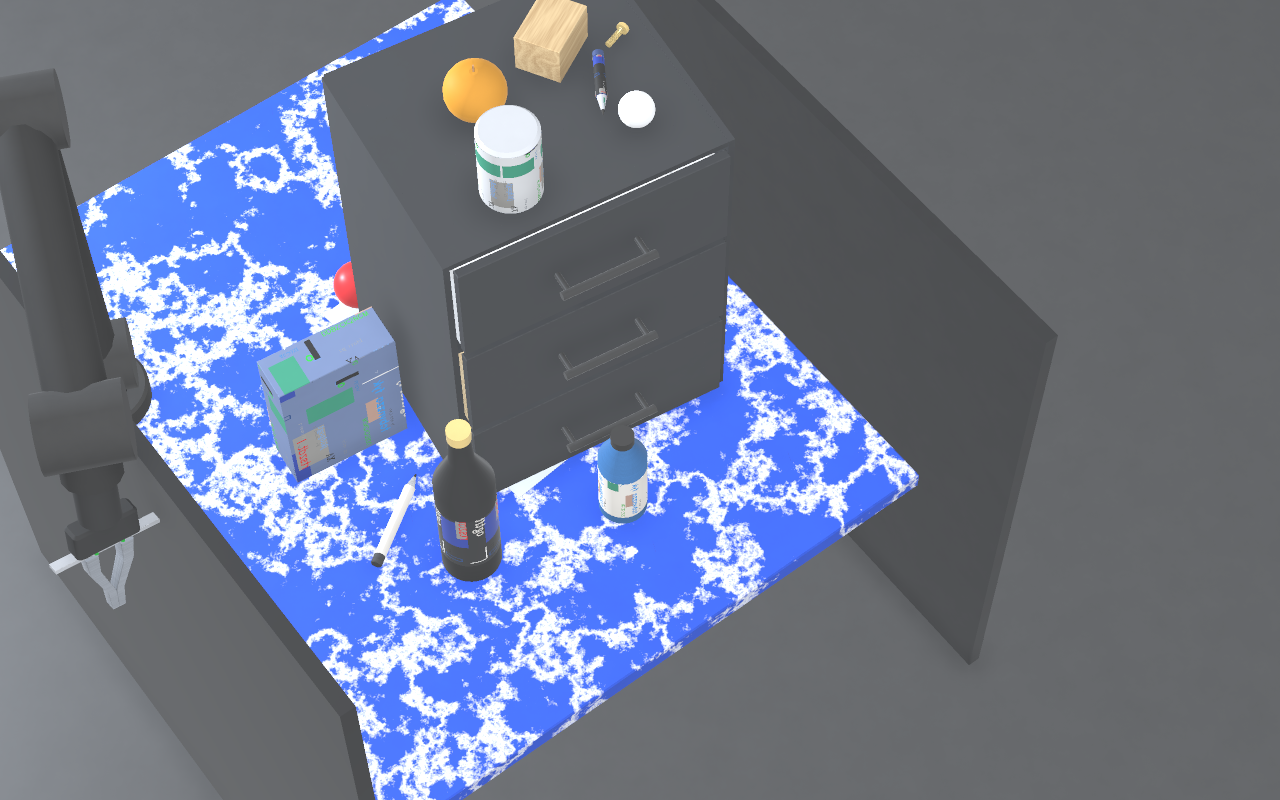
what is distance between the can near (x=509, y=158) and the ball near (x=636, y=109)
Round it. Roughly 0.2 metres
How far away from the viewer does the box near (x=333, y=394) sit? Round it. Roughly 3.2 metres
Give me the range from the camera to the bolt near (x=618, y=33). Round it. Roughly 3.1 metres
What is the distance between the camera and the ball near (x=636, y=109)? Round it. Roughly 3.0 metres
